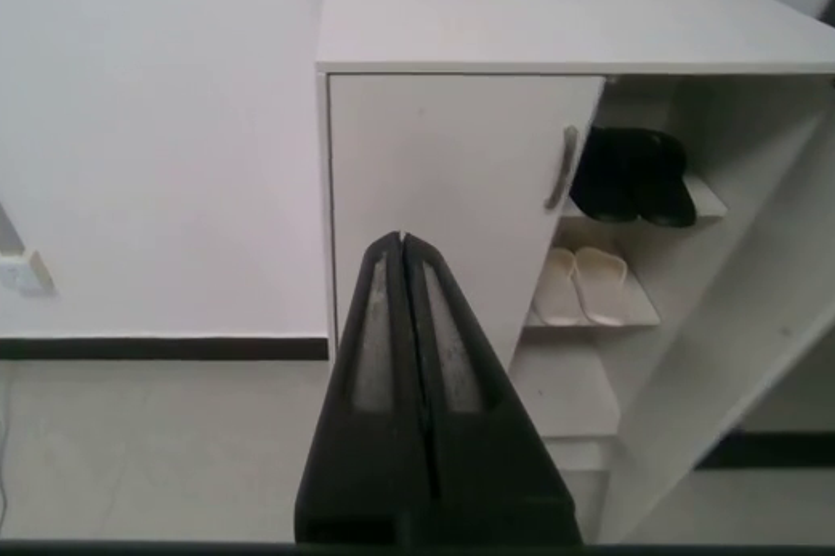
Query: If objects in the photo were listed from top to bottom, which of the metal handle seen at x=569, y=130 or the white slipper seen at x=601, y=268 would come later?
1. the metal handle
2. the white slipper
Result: 2.
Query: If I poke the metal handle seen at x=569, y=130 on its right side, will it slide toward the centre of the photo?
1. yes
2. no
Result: 1.
